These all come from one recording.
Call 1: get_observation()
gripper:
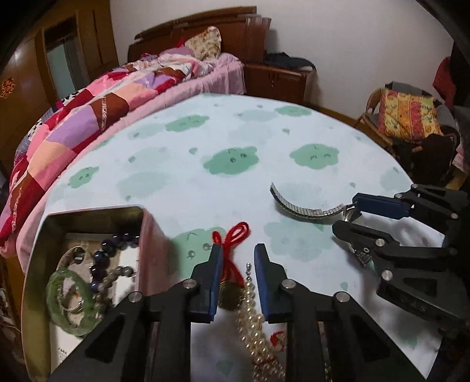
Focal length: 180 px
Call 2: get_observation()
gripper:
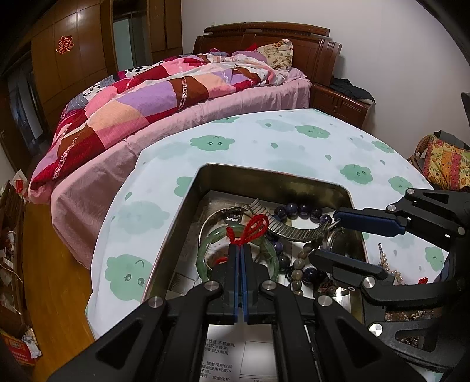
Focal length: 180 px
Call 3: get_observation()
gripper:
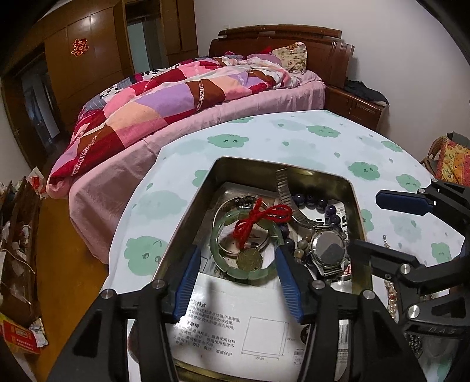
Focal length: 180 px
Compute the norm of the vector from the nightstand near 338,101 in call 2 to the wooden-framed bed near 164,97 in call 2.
Just about 129.4 centimetres.
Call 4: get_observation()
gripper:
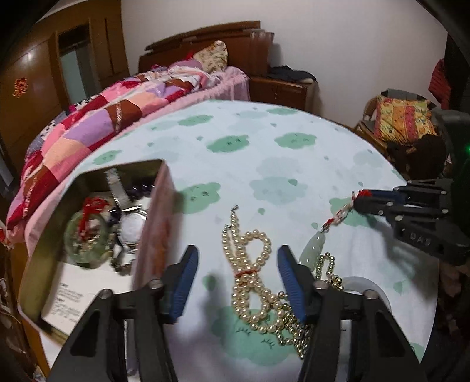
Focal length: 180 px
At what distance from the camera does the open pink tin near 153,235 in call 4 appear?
The open pink tin near 153,235 in call 4 sits about 12.6 centimetres away.
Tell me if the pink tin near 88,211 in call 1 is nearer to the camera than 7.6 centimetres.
nope
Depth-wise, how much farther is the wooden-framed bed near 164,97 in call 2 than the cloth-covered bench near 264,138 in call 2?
About 35.9 centimetres further away.
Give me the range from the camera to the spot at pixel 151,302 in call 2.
Its depth is about 6.2 centimetres.
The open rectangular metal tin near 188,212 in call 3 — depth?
Roughly 13.8 centimetres.
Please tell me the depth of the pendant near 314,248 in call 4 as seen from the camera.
The pendant near 314,248 in call 4 sits about 14.7 centimetres away.
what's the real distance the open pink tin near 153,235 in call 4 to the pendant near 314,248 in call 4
Approximately 13.6 centimetres.
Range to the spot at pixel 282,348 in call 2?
Estimated at 4.4 centimetres.
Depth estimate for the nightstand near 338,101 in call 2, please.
Approximately 113.5 centimetres.
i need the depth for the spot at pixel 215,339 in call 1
Its depth is about 10.0 centimetres.
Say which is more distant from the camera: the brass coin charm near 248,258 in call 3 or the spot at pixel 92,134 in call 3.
The spot at pixel 92,134 in call 3, it's more distant.
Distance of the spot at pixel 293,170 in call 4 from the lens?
21.9 centimetres from the camera.
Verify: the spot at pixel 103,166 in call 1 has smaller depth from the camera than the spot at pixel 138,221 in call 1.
nope
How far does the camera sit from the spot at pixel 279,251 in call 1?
Roughly 14.2 centimetres from the viewpoint.
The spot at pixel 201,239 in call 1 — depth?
Somewhere near 15.1 centimetres.
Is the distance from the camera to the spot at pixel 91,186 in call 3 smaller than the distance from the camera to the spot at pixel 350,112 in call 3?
yep
